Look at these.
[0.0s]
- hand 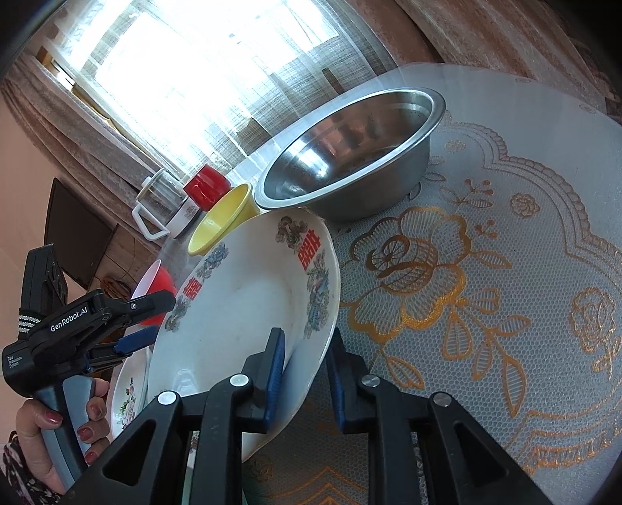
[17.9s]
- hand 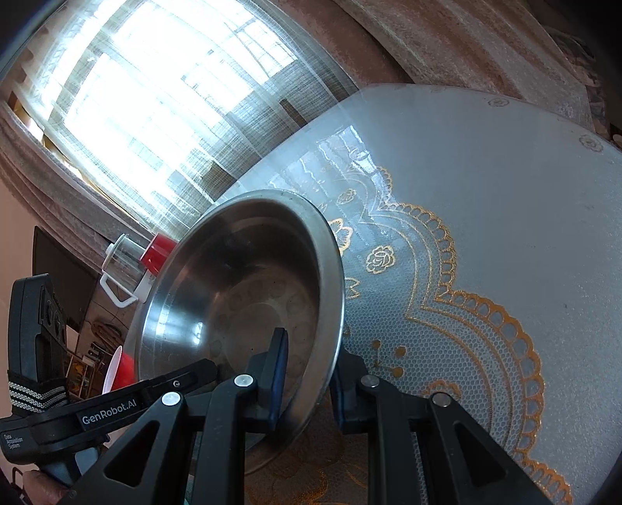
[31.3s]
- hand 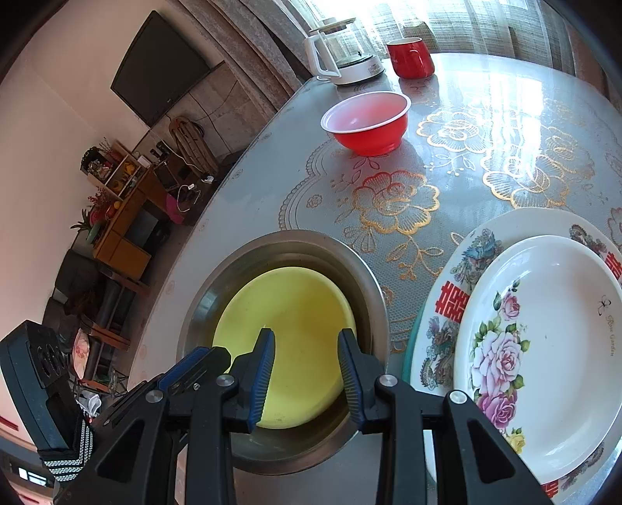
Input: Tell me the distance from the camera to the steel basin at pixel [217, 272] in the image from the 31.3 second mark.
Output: 19.2 centimetres.
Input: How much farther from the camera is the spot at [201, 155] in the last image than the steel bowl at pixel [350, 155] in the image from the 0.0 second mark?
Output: 133.8 centimetres.
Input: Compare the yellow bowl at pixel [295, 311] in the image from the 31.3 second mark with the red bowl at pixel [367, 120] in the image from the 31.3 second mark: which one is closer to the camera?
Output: The yellow bowl.
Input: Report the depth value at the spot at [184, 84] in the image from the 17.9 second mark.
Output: 54.9 centimetres.
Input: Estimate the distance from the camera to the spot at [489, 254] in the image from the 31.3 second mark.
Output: 11.5 centimetres.
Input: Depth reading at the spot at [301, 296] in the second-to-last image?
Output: 14.3 centimetres.
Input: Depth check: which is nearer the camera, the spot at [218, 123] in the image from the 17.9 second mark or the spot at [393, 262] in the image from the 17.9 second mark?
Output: The spot at [393, 262] in the image from the 17.9 second mark.
